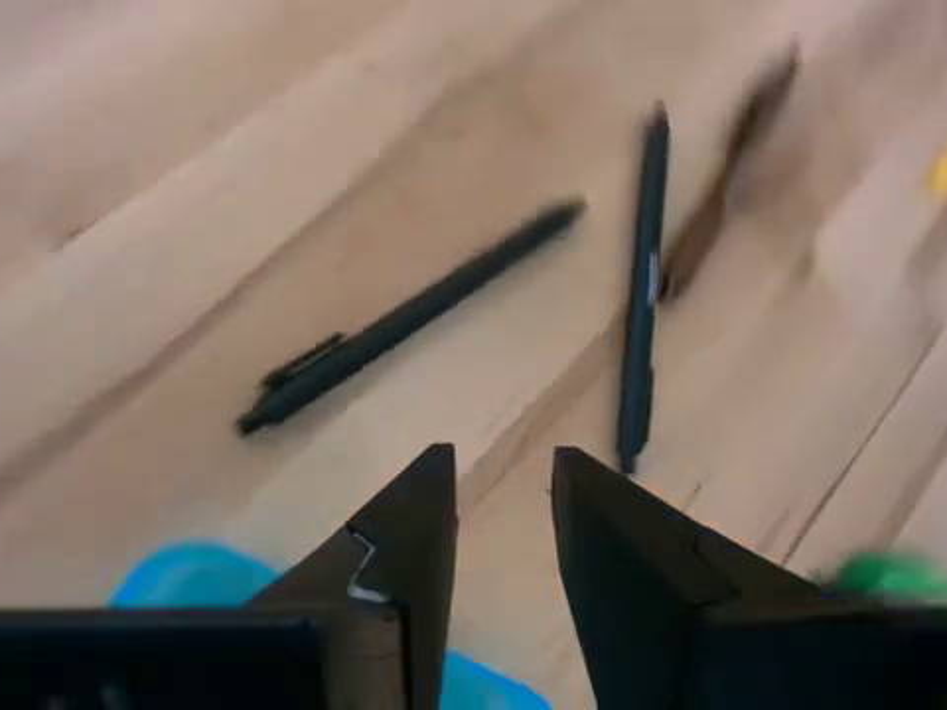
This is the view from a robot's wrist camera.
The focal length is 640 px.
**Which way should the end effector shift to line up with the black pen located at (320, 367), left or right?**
Left.

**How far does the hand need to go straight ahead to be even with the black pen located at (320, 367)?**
3.9 inches.

